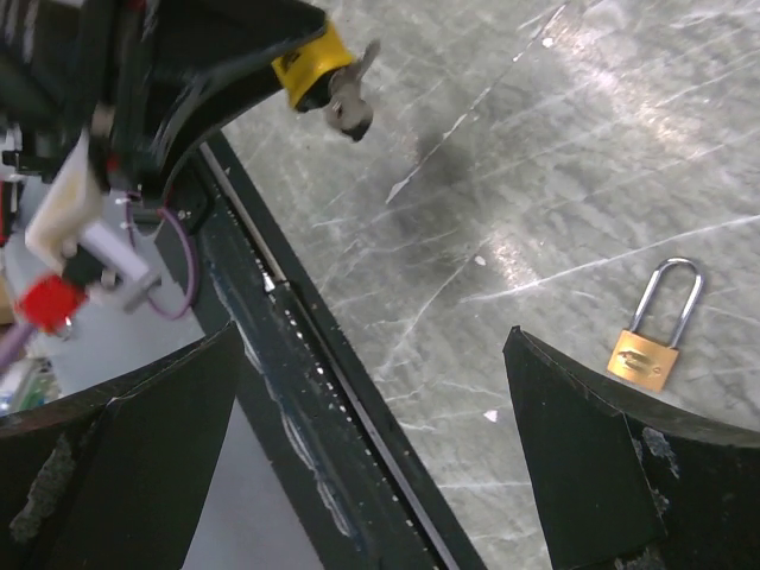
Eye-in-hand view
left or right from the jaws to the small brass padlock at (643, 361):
Right.
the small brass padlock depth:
25.6 centimeters.
